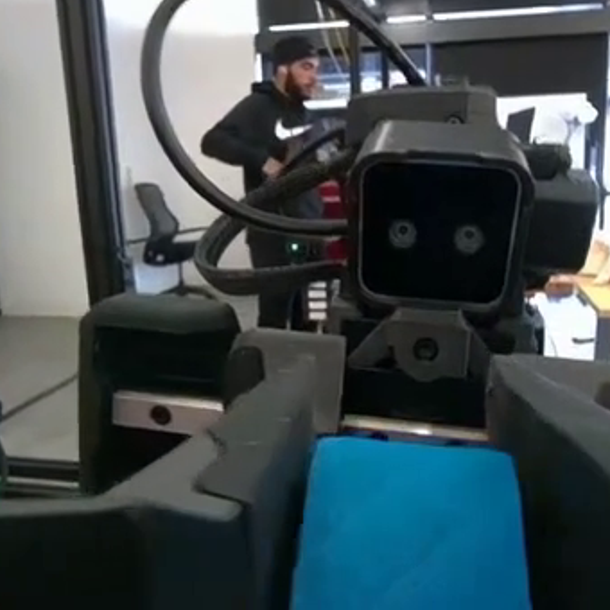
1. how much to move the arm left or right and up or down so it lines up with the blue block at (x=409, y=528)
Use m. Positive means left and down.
0.003, 0.003
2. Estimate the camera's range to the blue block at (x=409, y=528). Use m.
0.079
